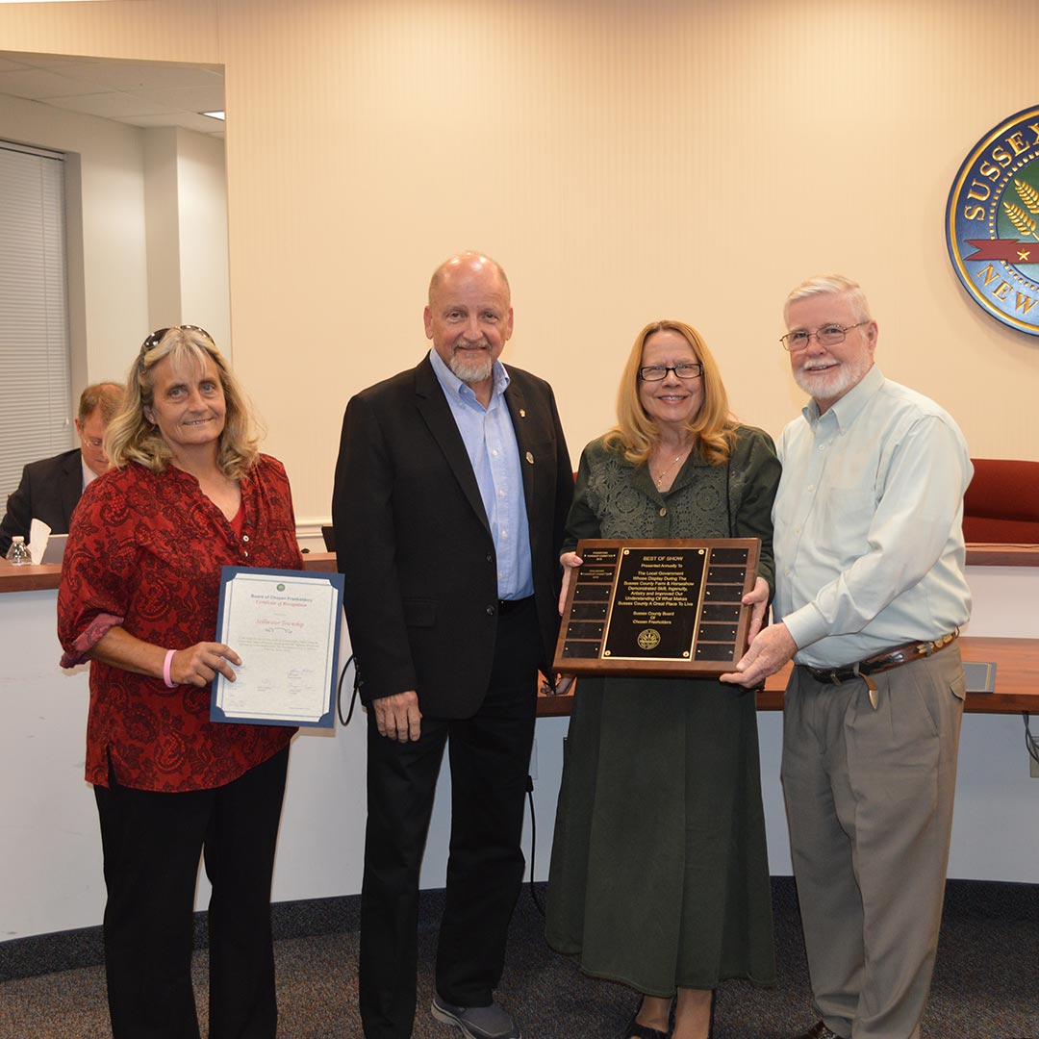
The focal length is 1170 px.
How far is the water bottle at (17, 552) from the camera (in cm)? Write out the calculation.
Opposite edges: (19, 536), (19, 566)
Real span ~ 8.9 cm
Apparent span = 566 - 536 = 30 px
Distance = focal length * real span / apparent span = 1170 * 8.9 / 30 = 347.1 cm
